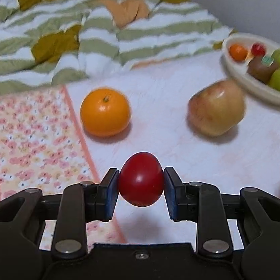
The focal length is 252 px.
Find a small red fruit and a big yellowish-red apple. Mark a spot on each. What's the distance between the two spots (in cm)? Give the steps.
Small red fruit: pixel (141, 180), depth ≈ 13.7 cm
Big yellowish-red apple: pixel (216, 107), depth ≈ 27.6 cm
Gap in the image plane ≈ 9.6 cm
Depth gap = 27.6 - 13.7 = 13.9 cm
Distance = √(gap in the image plane² + depth gap²) = √(9.6² + 13.9²) = 16.9 cm
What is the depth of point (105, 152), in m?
0.28
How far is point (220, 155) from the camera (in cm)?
29.9
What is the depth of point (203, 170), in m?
0.28
